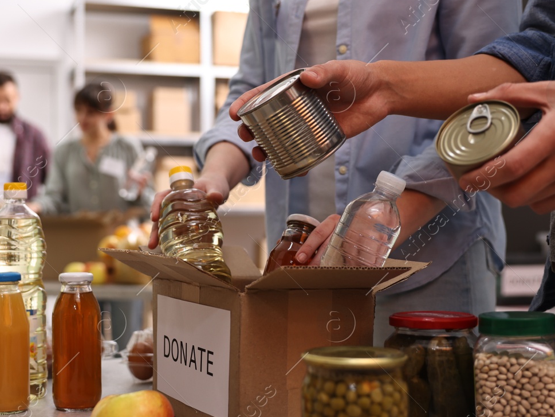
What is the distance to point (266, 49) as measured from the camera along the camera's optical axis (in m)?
1.40

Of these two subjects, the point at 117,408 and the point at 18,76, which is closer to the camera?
the point at 117,408

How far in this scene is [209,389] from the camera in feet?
2.89

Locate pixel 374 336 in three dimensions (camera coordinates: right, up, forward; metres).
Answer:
(0.15, -0.21, 1.19)

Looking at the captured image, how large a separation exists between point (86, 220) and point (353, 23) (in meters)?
1.90

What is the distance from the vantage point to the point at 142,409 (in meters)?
0.77

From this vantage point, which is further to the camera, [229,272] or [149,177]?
[149,177]

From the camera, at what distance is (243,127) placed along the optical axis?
99 cm

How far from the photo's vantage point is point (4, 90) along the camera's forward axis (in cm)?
450

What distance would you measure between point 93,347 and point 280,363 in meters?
0.32

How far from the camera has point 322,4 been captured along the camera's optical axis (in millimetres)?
1260

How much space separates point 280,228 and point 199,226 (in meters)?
0.29

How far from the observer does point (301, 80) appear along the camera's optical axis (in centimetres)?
86

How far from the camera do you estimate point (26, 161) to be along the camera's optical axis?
4.66 meters

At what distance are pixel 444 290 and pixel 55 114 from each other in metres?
4.92

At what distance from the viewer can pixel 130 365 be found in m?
1.19

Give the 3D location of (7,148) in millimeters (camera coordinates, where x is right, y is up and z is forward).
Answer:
(-1810, 399, 4778)

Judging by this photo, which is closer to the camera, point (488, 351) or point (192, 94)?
point (488, 351)

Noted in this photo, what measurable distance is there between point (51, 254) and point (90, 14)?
303cm

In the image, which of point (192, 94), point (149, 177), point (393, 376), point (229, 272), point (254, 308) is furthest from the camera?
point (192, 94)

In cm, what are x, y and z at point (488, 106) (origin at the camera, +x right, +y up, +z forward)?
(20, 10, 72)

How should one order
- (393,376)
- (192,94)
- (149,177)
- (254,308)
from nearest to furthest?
(393,376), (254,308), (149,177), (192,94)

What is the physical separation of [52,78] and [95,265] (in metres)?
3.17
